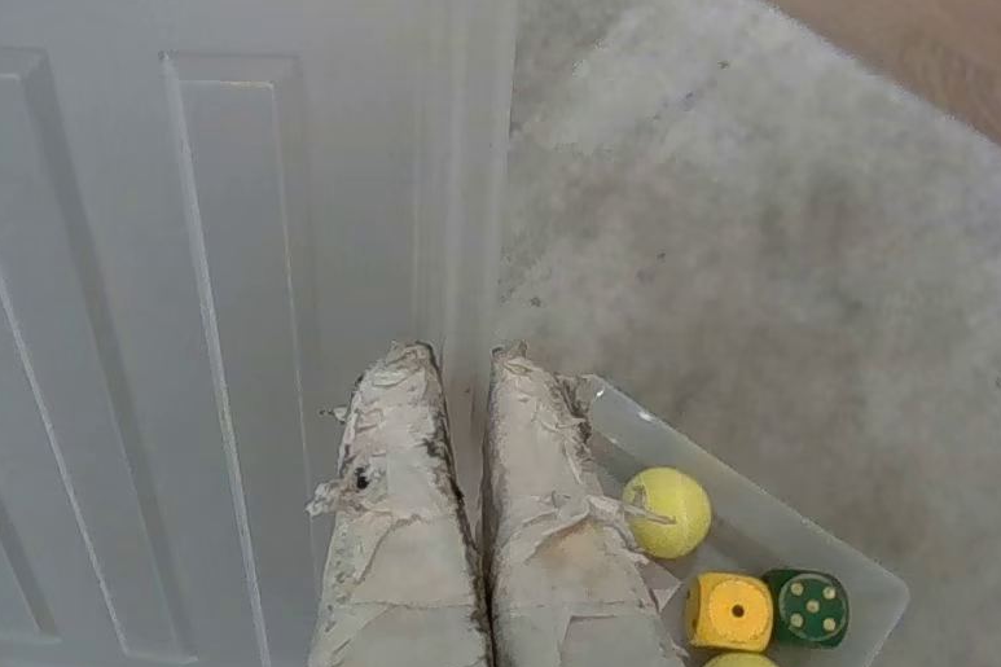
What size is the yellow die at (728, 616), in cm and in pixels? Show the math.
Real size ≈ 5.1 cm
Endpoints: (726, 649), (732, 574)
Size in pixels = √((732 - 726)² + (649 - 574)²) = 75 px
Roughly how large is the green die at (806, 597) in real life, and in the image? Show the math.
Real size ≈ 5.1 cm
Endpoints: (806, 571), (806, 646)
Size in pixels = 646 - 571 = 75 px
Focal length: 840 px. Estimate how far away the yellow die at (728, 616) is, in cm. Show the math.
Distance from the camera = focal length · real size / size in pixels = 840 · 5.1 / 75 = 57.1 cm
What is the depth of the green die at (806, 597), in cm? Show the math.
Distance from the camera = focal length · real size / size in pixels = 840 · 5.1 / 75 = 57.1 cm
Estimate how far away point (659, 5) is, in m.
0.79
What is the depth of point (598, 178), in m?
0.74
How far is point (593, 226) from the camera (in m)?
0.72
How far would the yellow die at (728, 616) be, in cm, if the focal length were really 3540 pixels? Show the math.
Distance from the camera = focal length · real size / size in pixels = 3540 · 5.1 / 75 = 240.7 cm
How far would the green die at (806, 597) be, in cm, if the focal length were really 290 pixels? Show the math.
Distance from the camera = focal length · real size / size in pixels = 290 · 5.1 / 75 = 19.7 cm
